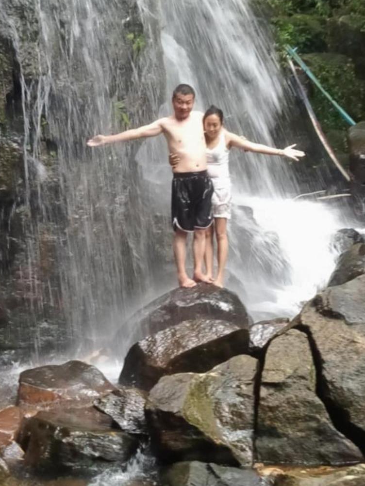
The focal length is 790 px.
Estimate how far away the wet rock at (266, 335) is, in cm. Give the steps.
Endpoints: (287, 318), (252, 354)
Physical size ≈ 36.0 cm
Size in the image = sqrt((287 - 252)^2 + (354 - 318)^2) = 50 px
Depth = focal length * physical size / size in the image = 790 * 36.0 / 50 = 568.8 cm
